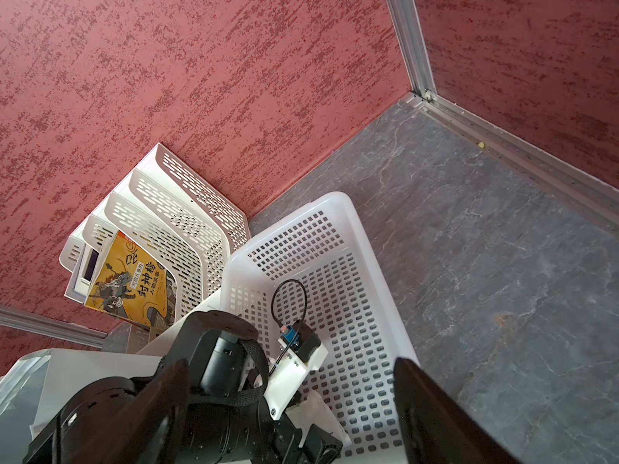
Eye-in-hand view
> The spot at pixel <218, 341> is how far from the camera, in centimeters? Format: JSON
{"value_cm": 23.2}
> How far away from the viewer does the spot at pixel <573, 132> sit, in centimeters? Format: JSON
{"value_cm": 37.7}
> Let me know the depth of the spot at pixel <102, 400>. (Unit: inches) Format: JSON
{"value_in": 7.7}
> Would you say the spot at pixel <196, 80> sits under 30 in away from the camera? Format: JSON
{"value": true}
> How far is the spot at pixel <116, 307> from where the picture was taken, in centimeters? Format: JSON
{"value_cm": 46.1}
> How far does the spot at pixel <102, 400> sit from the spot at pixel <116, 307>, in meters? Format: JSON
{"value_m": 0.333}
